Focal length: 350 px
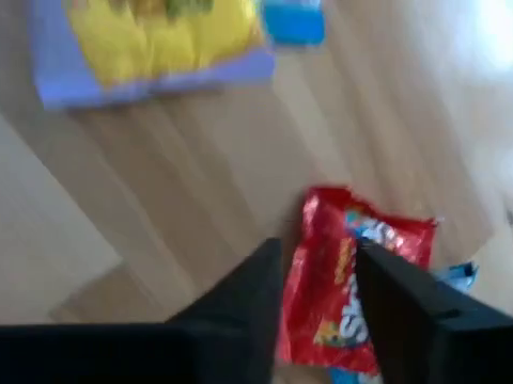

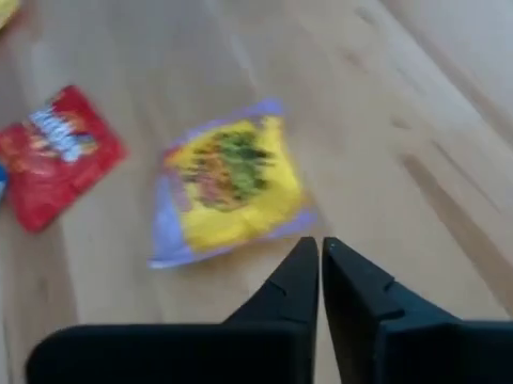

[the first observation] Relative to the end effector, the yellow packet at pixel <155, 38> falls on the left.
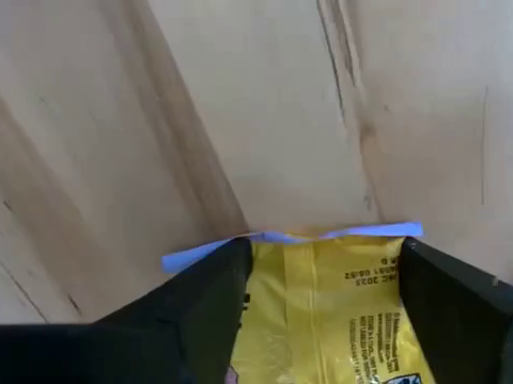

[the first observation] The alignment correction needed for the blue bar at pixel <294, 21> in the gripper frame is 0.9 cm to the left and 7.1 cm up.
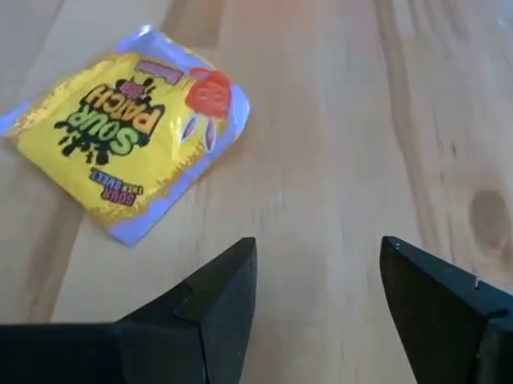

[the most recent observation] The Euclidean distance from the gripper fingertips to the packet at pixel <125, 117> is 8.8 cm.
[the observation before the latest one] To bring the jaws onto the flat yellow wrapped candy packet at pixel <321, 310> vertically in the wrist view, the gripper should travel 0.9 cm down.
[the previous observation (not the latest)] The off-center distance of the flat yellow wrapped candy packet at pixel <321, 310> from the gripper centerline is 0.2 cm to the left.
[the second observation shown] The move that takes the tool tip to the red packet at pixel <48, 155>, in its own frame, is 15.5 cm to the left, 0.4 cm up and 10.4 cm forward.
